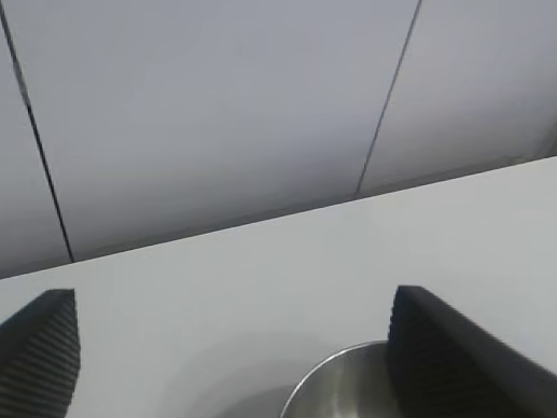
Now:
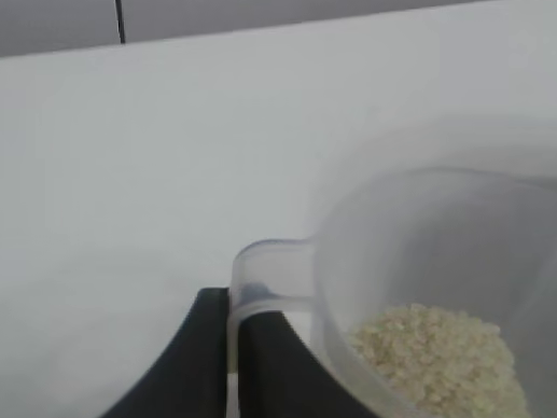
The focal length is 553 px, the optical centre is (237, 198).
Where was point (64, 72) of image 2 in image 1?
[10, 304]
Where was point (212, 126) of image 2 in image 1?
[100, 354]
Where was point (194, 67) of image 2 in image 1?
[96, 295]
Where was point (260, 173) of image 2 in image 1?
[123, 396]
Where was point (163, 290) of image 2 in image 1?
out of view
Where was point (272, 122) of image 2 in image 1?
[138, 349]
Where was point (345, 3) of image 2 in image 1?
[223, 186]
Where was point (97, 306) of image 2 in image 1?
out of view
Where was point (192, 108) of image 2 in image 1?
[90, 337]
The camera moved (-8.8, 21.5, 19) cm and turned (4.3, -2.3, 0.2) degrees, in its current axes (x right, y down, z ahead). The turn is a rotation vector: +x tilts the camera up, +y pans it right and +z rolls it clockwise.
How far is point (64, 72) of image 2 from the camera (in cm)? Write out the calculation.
Same point in image 1: (10, 304)
Lens distortion: small
Corrected for the turn = (10, 304) rotated by (-4.3, 2.3, -0.2) degrees = (32, 346)
Parallax in y = 346 − 72 = 274 px
Pixels from centre = 346 − 198 = 148 px
Depth = (focal length × move down − pixels from centre × move ahead) ÷ parallax = (553 × 21.5 − 148 × 19) ÷ 274 = (11889.5 − 2812) ÷ 274 = 9077.5 ÷ 274 = 33.1 cm
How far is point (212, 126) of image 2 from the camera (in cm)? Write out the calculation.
Same point in image 1: (100, 354)
Lens distortion: small
Corrected for the turn = (100, 354) rotated by (-4.3, 2.3, -0.2) degrees = (121, 399)
Parallax in y = 399 − 126 = 273 px
Pixels from centre = 399 − 198 = 201 px
Depth = (focal length × move down − pixels from centre × move ahead) ÷ parallax = (553 × 21.5 − 201 × 19) ÷ 273 = (11889.5 − 3819) ÷ 273 = 8070.5 ÷ 273 = 29.6 cm
